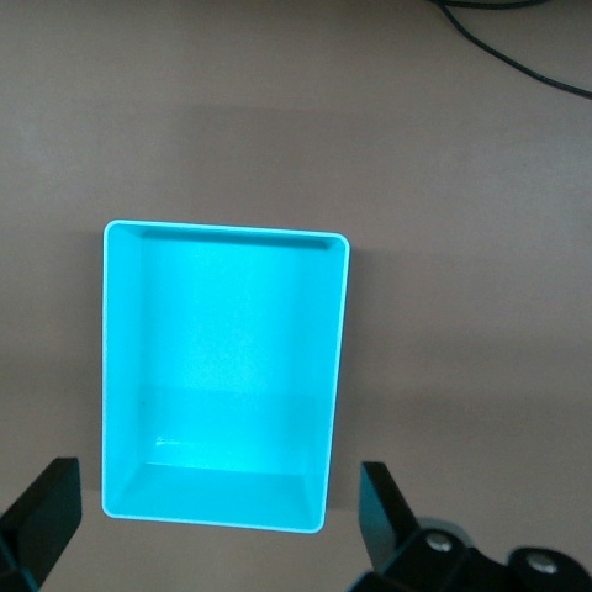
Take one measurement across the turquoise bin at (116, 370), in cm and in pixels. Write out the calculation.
Physical size ≈ 33.0 cm
Edges: (209, 524), (228, 227)
Apparent size = √((228 − 209)² + (524 − 227)²) = 298 px
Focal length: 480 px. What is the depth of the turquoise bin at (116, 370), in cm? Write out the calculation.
Distance from the camera = focal length × physical size ÷ apparent size = 480 × 33.0 ÷ 298 = 53.2 cm
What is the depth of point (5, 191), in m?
0.57
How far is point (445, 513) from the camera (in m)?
0.60
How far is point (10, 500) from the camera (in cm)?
62.6
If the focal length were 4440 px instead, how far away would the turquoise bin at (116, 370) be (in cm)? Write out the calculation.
Distance from the camera = focal length × physical size ÷ apparent size = 4440 × 33.0 ÷ 298 = 491.7 cm
